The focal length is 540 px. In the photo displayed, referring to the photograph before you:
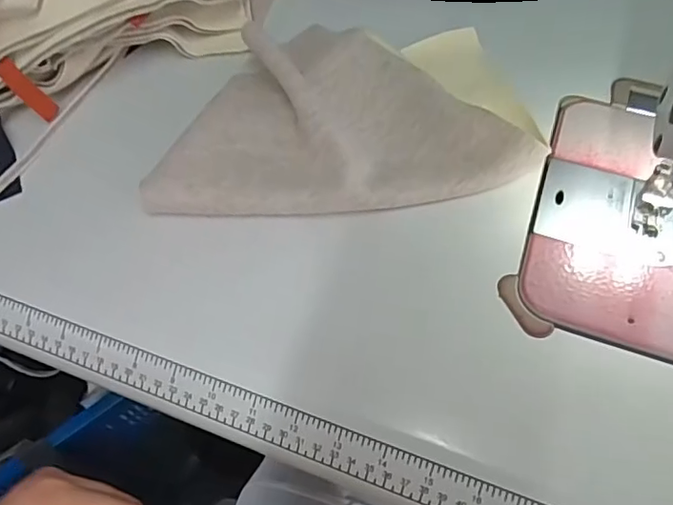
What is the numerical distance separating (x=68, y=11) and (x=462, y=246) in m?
0.297

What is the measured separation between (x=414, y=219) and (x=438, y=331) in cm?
7.2

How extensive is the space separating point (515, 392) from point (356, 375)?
0.087 m

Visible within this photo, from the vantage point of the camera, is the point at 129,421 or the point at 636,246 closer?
the point at 636,246

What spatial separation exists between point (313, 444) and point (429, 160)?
19.3 cm

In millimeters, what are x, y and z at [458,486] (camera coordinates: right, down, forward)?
(63, 120, 277)

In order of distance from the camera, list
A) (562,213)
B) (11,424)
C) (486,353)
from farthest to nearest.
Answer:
(11,424) → (562,213) → (486,353)

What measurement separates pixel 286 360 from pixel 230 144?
0.149m

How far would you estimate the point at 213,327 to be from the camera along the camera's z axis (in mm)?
321

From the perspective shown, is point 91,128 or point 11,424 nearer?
point 91,128

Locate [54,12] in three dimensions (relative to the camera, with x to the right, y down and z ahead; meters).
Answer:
(-0.182, -0.155, 0.349)

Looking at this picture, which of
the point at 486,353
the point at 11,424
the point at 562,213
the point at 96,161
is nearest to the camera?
the point at 486,353

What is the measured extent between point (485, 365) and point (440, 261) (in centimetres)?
6.6

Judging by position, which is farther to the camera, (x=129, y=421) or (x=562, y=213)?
(x=129, y=421)

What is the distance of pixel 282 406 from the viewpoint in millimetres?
296

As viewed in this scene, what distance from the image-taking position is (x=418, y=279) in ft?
1.052

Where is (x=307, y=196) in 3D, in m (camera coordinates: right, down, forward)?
(-0.018, -0.035, 0.334)

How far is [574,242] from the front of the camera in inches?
13.17

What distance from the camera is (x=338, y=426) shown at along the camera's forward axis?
11.35 inches

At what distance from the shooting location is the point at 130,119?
0.408 m

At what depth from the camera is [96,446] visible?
77.6 centimetres

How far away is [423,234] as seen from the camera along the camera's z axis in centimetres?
33.3

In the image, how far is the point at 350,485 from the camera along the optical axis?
0.291 meters
